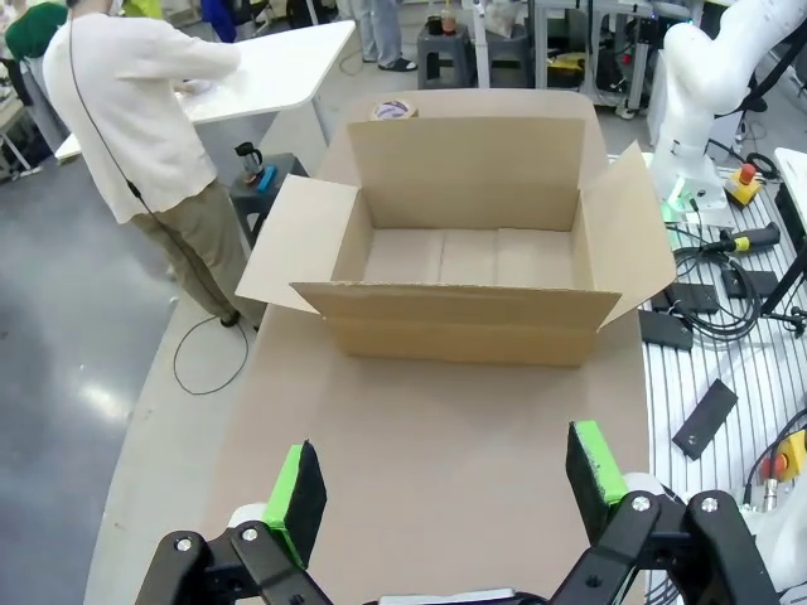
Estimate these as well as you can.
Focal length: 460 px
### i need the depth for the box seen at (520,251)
Approximately 724 millimetres.

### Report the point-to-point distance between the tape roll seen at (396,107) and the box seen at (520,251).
Approximately 461 millimetres.

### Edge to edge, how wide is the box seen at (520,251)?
Approximately 337 millimetres.

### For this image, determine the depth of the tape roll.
Approximately 944 millimetres.

